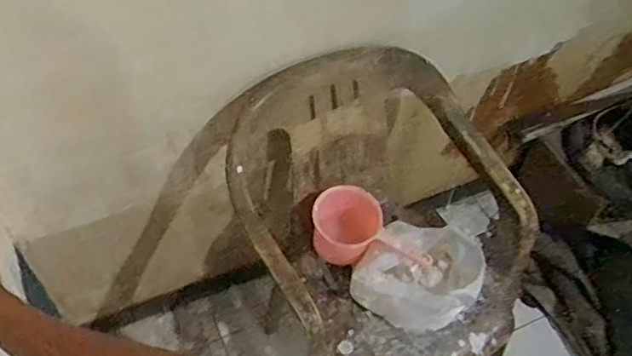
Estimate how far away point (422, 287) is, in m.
1.18
